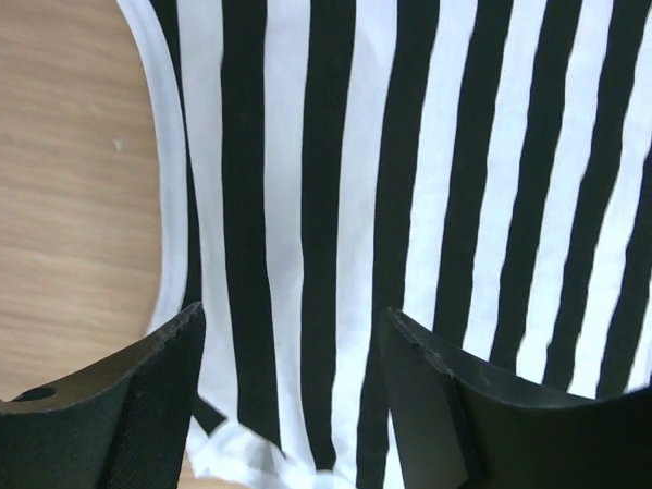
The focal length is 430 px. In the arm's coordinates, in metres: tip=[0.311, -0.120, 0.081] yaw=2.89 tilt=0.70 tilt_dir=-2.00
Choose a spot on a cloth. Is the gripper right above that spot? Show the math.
Cloth: at (391, 196)
Spot straight below the gripper: (276, 274)
Offset right in the image ≈ 0.056 m
Offset up in the image ≈ 0.038 m
Image right, in the arm's axes = (cos(yaw), sin(yaw)) = (cos(2.89), sin(2.89)) = (-0.969, 0.249)
Image up, in the arm's axes = (-sin(yaw), cos(yaw)) = (-0.249, -0.969)
Move = offset right * image right + offset up * image up = 0.056 * (-0.969, 0.249) + 0.038 * (-0.249, -0.969) = (-0.064, -0.023) m
Goal = tip + move = (0.311, -0.120) + (-0.064, -0.023) = (0.247, -0.143) m
Length of the move = sqrt((-0.064)^2 + (-0.023)^2) = 0.068 m
Lined up (within 0.02 m)? 0.068 >= 0.02, so no
